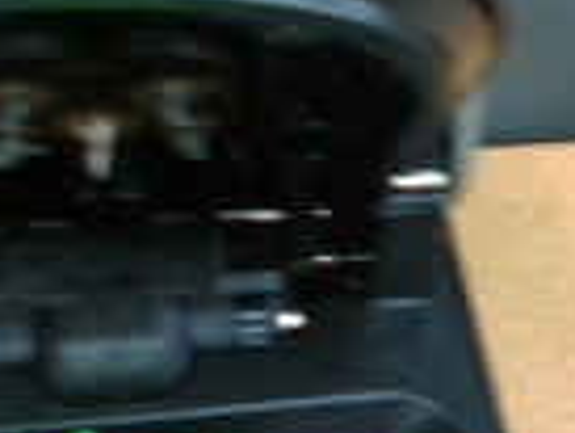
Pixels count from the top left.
Calculate the distance from the surface at <304, 208> to the surface at <94, 313>. (Unit: millimetres)
42 millimetres.

Calculate the distance from the surface at <77, 397> to the surface at <426, 60>. (Unit: millimetres)
85 millimetres.

Calculate the distance from the surface at <375, 325> to the surface at <363, 275>. (Unit: millimetres)
11 millimetres.

